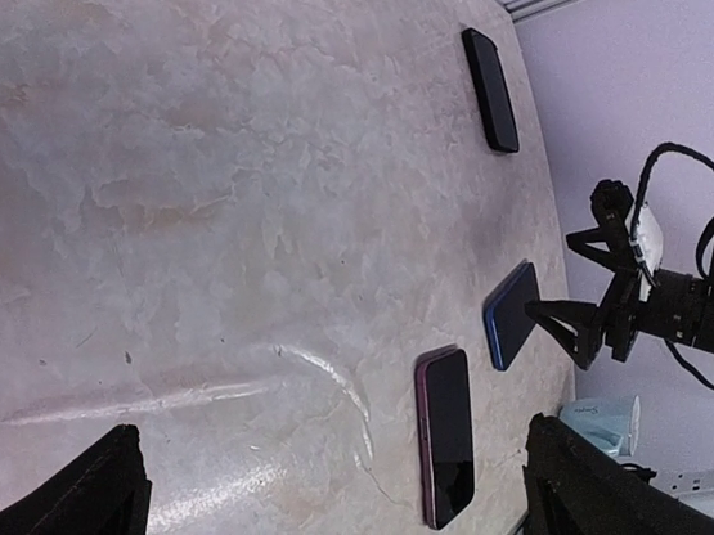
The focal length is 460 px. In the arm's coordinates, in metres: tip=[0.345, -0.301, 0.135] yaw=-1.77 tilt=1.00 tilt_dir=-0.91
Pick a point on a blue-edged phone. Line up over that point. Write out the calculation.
Blue-edged phone: pixel (510, 326)
Where the gripper would land: (133, 392)
Gap right in the image ≈ 0.374 m
Gap up in the image ≈ 0.028 m
Image right, in the arm's axes = (cos(yaw), sin(yaw)) = (cos(-1.77), sin(-1.77)) = (-0.198, -0.980)
Image up, in the arm's axes = (-sin(yaw), cos(yaw)) = (0.980, -0.198)
Move = gap right * image right + gap up * image up = 0.374 * (-0.198, -0.980) + 0.028 * (0.980, -0.198) = (-0.047, -0.372) m
Goal = tip + move = (0.345, -0.301) + (-0.047, -0.372) = (0.298, -0.673) m
Length of the move = sqrt((-0.047)^2 + (-0.372)^2) = 0.375 m
Lined up before the move (within 0.02 m)? 0.375 >= 0.02, so no
